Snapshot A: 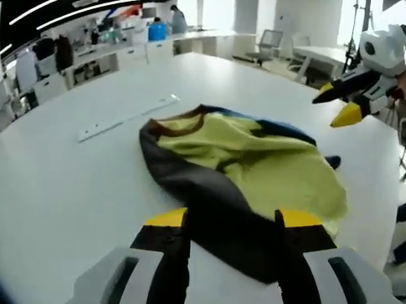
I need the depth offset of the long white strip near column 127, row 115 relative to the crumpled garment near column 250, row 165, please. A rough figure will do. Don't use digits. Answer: Sixteen centimetres
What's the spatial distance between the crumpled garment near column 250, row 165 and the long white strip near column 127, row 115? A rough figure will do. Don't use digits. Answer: Thirty-three centimetres
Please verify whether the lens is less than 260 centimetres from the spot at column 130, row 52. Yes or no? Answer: Yes
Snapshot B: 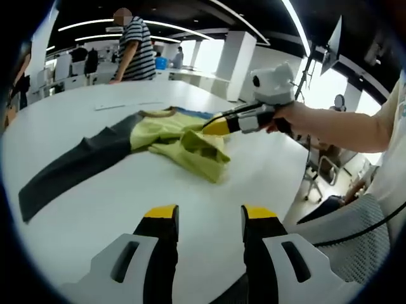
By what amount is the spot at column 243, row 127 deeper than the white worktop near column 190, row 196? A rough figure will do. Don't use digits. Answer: Three centimetres
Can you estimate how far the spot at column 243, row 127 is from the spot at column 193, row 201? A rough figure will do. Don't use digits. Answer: Fourteen centimetres
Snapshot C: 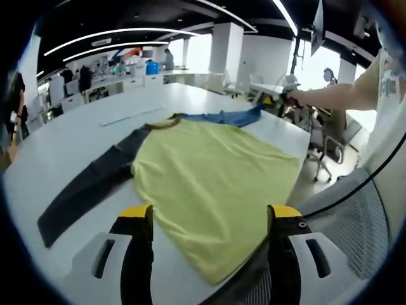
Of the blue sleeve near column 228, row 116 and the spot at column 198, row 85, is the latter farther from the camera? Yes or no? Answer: Yes
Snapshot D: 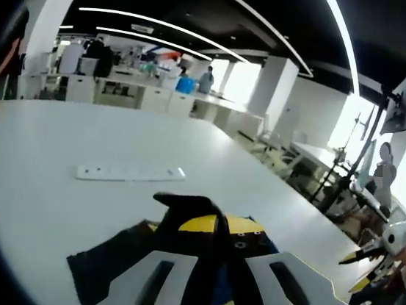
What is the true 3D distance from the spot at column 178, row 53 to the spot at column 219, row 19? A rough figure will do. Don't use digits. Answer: Three hundred two centimetres
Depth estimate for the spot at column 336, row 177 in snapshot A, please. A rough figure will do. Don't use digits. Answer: Twenty centimetres
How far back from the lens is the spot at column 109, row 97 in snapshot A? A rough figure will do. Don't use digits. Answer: Fifty-three centimetres
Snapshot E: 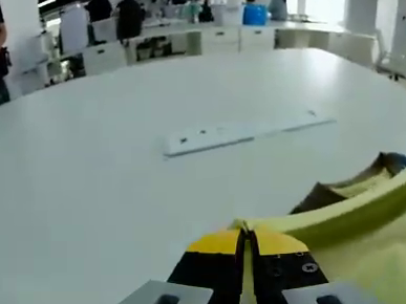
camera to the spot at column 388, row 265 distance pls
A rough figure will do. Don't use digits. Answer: Twelve centimetres
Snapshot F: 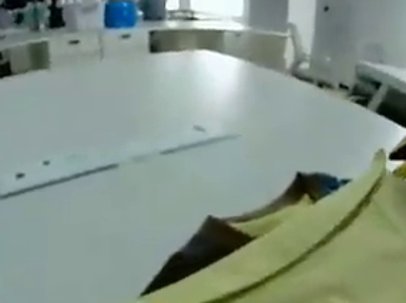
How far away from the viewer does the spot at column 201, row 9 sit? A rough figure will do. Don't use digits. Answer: Five hundred thirty centimetres
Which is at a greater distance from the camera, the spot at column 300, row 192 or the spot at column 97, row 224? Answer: The spot at column 300, row 192
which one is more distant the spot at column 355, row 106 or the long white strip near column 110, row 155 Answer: The spot at column 355, row 106
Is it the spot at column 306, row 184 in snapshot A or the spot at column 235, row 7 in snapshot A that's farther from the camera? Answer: The spot at column 235, row 7 in snapshot A
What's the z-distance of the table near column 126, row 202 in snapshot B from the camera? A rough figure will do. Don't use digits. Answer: Fifteen centimetres
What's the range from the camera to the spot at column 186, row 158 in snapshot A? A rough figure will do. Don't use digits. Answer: Twenty-nine centimetres
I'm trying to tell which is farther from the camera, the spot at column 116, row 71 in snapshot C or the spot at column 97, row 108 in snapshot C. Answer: The spot at column 116, row 71 in snapshot C
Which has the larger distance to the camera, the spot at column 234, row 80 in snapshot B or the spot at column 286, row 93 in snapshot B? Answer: The spot at column 234, row 80 in snapshot B
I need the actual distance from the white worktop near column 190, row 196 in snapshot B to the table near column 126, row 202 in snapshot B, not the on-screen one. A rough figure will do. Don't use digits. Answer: Ten centimetres
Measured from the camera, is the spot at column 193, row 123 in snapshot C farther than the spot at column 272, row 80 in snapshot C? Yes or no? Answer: No
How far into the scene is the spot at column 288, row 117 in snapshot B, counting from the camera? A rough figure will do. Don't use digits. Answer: Twenty-one centimetres
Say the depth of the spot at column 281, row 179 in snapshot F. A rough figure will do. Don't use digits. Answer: Thirty-one centimetres
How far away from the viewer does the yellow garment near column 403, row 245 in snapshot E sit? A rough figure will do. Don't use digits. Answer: Thirteen centimetres
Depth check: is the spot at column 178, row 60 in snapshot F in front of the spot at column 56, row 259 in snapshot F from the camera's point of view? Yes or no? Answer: No
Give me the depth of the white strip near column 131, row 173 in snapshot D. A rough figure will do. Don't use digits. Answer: Thirty-six centimetres
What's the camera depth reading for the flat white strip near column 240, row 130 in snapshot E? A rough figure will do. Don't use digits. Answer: Thirty-three centimetres
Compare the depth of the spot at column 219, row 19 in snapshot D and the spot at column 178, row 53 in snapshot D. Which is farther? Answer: The spot at column 178, row 53 in snapshot D
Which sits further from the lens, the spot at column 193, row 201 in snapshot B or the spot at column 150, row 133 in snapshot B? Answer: The spot at column 150, row 133 in snapshot B
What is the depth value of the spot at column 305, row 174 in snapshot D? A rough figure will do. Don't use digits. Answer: Two hundred thirteen centimetres
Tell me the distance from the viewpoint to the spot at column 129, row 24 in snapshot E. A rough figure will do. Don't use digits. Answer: One hundred seventy-three centimetres
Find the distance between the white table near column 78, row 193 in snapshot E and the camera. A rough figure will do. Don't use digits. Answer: Twenty-five centimetres
